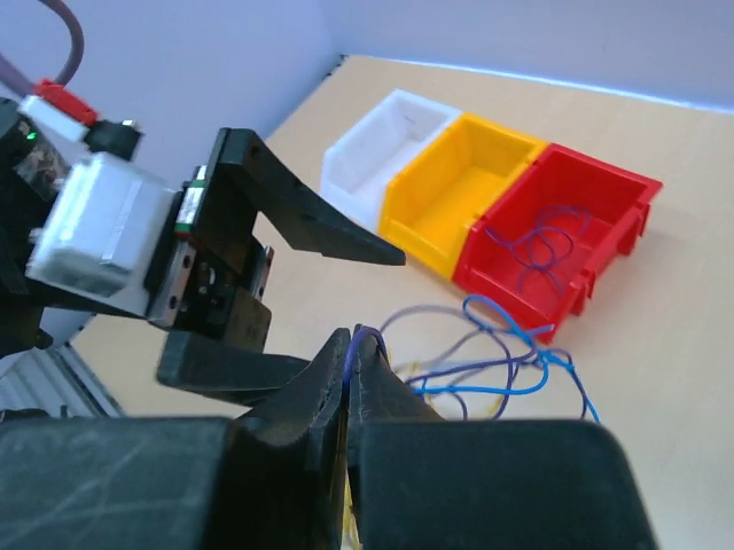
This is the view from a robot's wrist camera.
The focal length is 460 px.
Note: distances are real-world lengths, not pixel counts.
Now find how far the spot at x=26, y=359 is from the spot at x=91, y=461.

826 mm

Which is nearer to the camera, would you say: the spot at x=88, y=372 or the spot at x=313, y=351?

the spot at x=313, y=351

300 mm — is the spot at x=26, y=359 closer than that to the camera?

no

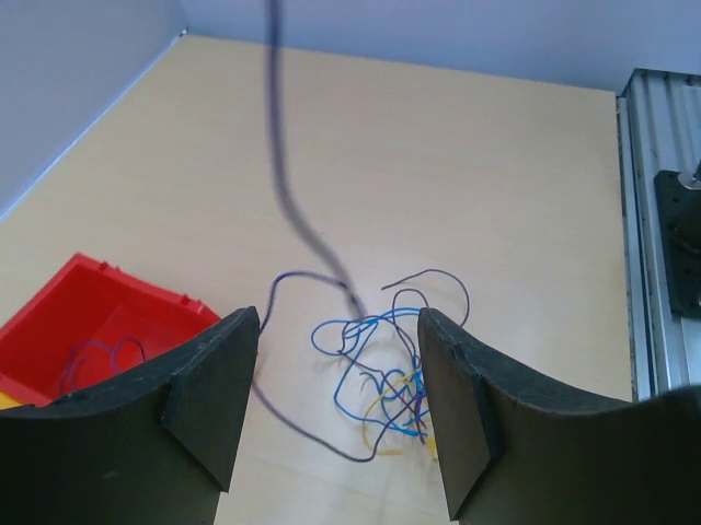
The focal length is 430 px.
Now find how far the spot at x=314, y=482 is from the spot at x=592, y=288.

325 mm

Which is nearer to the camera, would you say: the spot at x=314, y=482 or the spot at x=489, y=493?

the spot at x=489, y=493

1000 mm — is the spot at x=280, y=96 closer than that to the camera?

yes

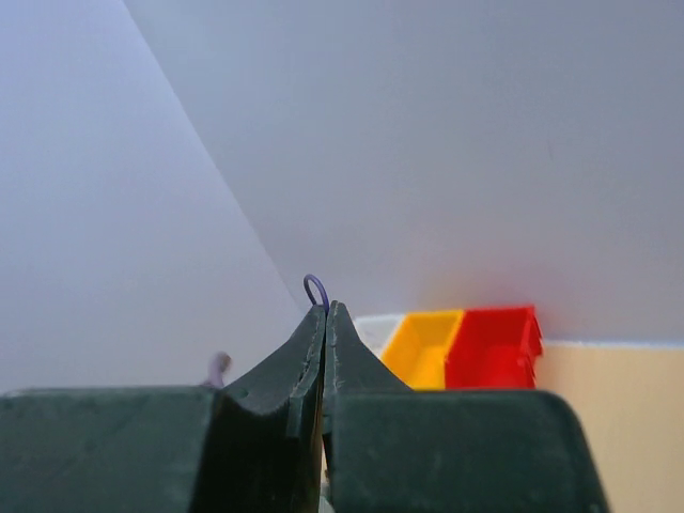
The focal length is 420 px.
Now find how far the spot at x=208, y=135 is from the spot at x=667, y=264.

854 mm

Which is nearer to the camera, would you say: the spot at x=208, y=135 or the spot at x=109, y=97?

the spot at x=109, y=97

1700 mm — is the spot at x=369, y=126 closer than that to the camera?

yes

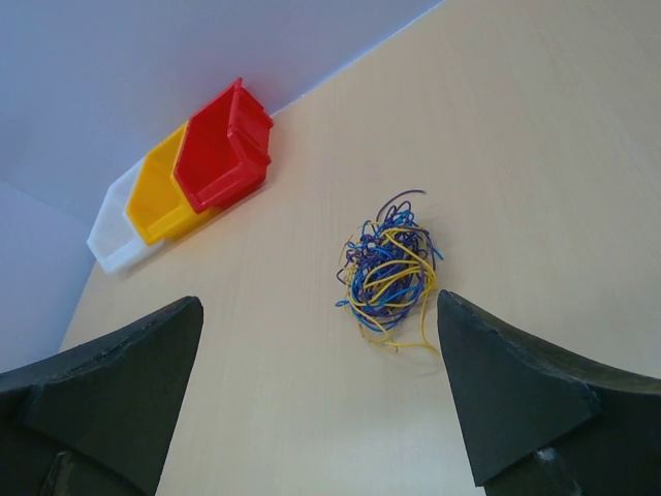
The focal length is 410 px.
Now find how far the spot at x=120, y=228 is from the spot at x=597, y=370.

801 mm

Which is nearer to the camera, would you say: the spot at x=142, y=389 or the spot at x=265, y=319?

the spot at x=142, y=389

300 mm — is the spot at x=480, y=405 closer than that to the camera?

yes

